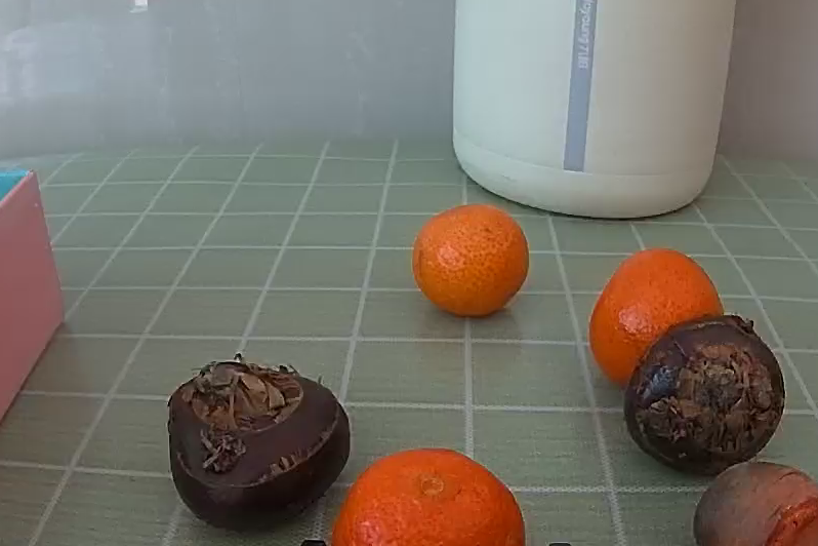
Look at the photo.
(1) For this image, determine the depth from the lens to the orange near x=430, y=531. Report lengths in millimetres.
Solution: 140 mm.
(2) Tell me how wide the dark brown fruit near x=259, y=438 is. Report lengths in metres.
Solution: 0.044 m.
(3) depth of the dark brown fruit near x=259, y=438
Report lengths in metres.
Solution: 0.174 m.
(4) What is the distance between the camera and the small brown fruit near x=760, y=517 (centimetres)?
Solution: 15.1 cm.
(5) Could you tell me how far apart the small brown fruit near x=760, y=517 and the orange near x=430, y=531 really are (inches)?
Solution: 2.8 in.
